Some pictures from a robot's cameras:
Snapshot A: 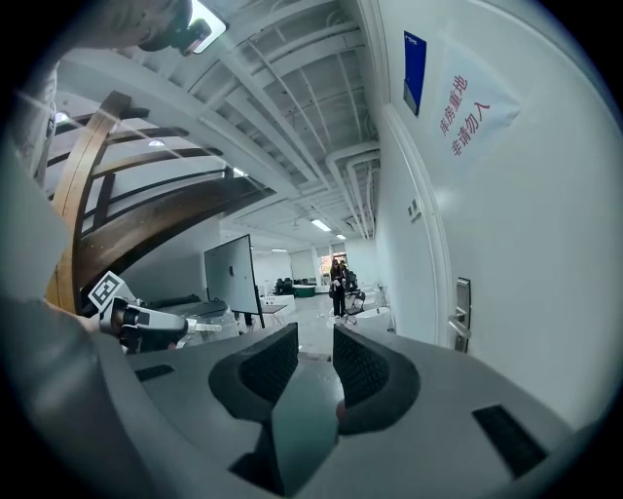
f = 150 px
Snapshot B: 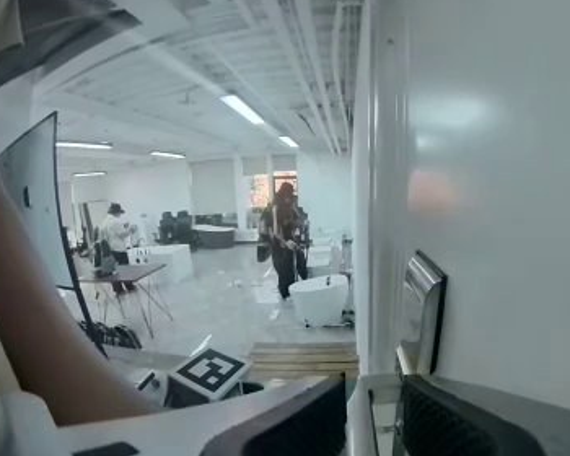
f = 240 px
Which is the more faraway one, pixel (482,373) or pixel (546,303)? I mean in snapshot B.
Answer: pixel (482,373)
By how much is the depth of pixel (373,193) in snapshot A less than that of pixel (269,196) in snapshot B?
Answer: 210 centimetres
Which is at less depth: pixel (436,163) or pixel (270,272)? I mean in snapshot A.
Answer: pixel (436,163)
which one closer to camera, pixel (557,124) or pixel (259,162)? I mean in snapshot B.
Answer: pixel (557,124)
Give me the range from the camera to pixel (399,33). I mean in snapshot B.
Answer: 23 centimetres
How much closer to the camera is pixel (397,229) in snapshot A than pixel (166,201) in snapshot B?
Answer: 341 centimetres
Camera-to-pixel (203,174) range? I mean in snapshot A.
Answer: 216 centimetres
